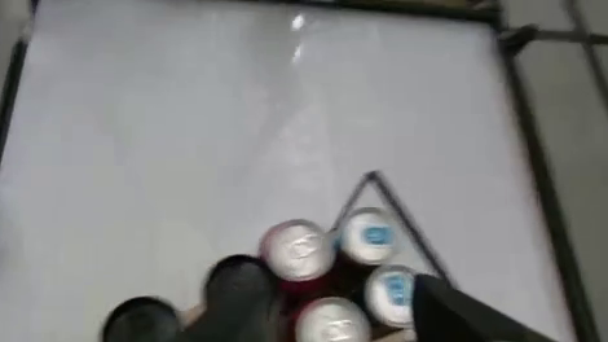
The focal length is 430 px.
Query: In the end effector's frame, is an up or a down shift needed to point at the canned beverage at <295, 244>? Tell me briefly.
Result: Shift down.
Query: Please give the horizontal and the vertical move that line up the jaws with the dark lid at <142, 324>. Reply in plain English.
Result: 11.4 centimeters to the left and 10.2 centimeters down, then it's aligned.
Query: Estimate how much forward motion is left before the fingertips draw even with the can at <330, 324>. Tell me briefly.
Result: 19.2 centimeters along the approach axis.
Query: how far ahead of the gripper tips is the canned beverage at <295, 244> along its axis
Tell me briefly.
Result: 23.4 centimeters more.
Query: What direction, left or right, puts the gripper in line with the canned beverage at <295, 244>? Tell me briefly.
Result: Hmm, left.
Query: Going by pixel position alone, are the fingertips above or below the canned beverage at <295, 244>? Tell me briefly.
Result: The fingertips appear below the canned beverage at <295, 244> in the image.
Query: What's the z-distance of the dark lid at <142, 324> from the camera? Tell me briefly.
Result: 28.5 centimeters, roughly.
